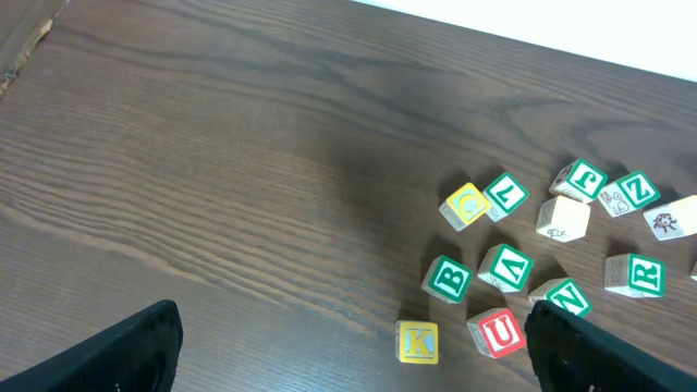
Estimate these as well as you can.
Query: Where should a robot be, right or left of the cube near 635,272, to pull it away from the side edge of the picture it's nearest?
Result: Left.
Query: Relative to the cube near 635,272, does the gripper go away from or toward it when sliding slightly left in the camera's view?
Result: Away from.
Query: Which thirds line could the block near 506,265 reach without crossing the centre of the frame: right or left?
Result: Right.
